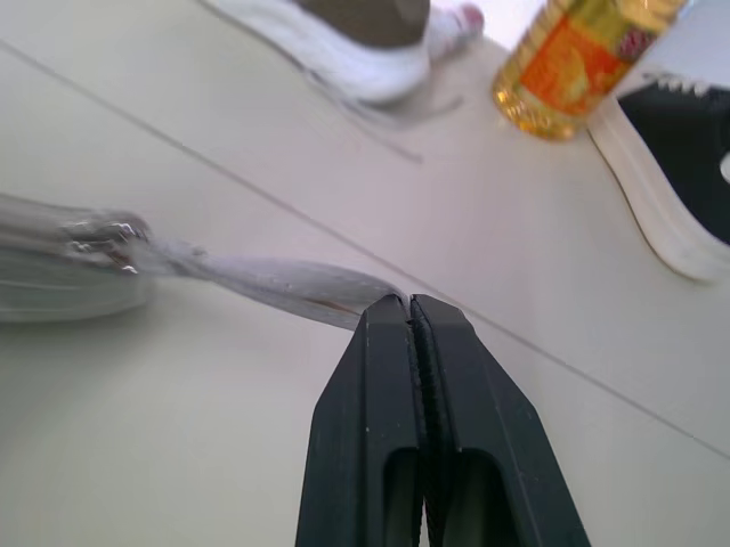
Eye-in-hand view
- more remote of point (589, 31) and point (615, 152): point (615, 152)
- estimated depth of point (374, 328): 8 centimeters
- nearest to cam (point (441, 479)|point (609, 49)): point (441, 479)
